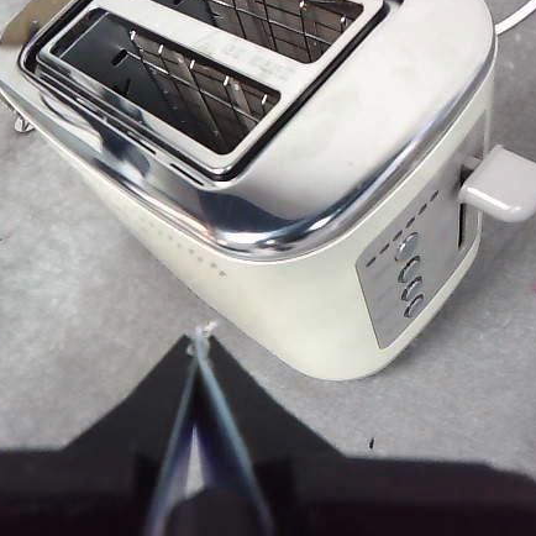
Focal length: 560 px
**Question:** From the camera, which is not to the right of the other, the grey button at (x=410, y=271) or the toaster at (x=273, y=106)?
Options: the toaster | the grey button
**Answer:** the toaster

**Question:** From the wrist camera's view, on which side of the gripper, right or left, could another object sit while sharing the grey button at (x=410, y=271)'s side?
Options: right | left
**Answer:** right

